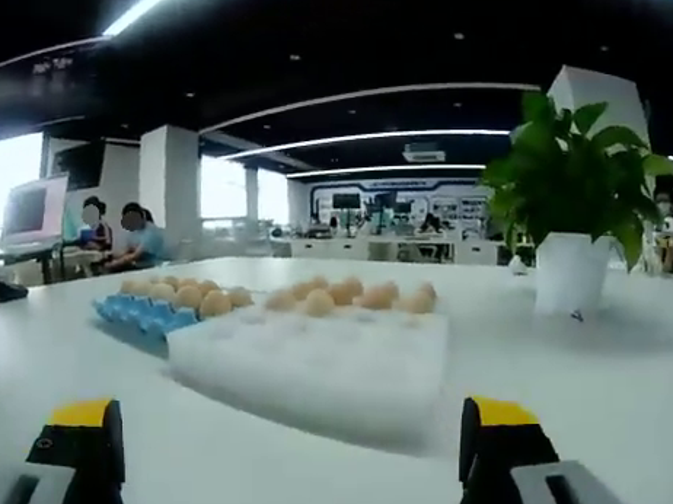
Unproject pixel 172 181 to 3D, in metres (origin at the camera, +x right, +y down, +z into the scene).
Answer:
(-2.469, -1.109, 4.128)

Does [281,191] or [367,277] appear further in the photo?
[281,191]

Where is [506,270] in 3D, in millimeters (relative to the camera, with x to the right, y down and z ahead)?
(574, 56, 920)

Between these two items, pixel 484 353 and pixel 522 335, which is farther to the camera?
pixel 522 335

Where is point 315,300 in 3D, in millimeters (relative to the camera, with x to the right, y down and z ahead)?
(-23, 54, 334)

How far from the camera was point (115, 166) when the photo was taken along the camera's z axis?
163.54 inches

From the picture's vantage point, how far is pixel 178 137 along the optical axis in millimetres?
4152

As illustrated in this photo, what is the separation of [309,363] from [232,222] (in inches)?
89.40

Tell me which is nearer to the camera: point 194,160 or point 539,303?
point 539,303

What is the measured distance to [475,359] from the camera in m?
0.288

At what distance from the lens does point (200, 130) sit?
4487 mm

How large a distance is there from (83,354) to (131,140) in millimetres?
5459

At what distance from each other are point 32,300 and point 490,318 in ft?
2.860

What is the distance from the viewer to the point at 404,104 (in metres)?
4.056

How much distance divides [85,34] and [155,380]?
2965 mm

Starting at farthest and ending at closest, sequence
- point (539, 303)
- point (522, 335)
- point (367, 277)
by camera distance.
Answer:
point (367, 277) → point (539, 303) → point (522, 335)

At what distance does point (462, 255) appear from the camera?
8.380ft

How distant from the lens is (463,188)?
17.920 feet

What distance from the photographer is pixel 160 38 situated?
2014 mm

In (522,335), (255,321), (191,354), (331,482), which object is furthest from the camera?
(522,335)

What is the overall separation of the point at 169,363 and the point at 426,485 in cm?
24.0

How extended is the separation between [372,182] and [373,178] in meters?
0.093

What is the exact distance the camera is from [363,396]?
17.9 centimetres
